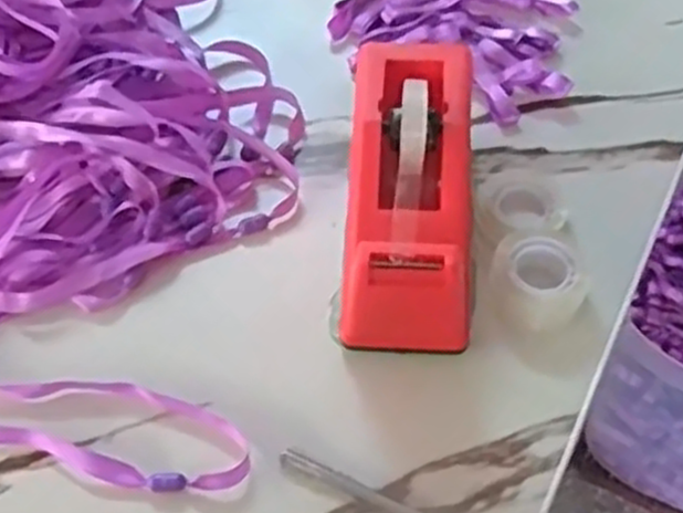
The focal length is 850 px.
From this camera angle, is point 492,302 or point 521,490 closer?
point 521,490

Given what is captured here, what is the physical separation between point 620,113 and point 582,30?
0.263ft

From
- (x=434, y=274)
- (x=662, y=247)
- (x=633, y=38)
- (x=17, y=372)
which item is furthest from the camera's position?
(x=662, y=247)

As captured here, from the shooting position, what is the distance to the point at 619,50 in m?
0.539

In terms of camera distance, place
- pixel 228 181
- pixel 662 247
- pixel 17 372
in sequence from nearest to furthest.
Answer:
pixel 17 372 → pixel 228 181 → pixel 662 247

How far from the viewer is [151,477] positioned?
0.373 metres

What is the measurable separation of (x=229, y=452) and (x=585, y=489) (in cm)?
89.2

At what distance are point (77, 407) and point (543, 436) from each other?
21.7 cm

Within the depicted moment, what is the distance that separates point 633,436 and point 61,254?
0.533 metres

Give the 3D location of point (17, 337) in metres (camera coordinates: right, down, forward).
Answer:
(-0.163, 0.041, 0.429)

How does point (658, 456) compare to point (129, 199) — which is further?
point (658, 456)

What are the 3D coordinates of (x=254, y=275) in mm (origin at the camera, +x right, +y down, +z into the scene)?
(-45, 10, 446)

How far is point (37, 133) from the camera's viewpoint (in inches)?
18.27

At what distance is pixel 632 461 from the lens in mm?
746

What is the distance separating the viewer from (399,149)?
40.2 centimetres

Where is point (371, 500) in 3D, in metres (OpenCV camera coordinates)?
(0.013, 0.106, 0.369)

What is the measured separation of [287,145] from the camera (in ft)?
1.612

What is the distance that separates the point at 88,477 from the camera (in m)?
0.376

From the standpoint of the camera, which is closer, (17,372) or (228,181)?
(17,372)

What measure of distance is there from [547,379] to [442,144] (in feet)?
0.403

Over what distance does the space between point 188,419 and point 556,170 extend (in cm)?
24.3

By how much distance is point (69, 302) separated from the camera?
16.89 inches

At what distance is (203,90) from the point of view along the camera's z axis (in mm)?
499
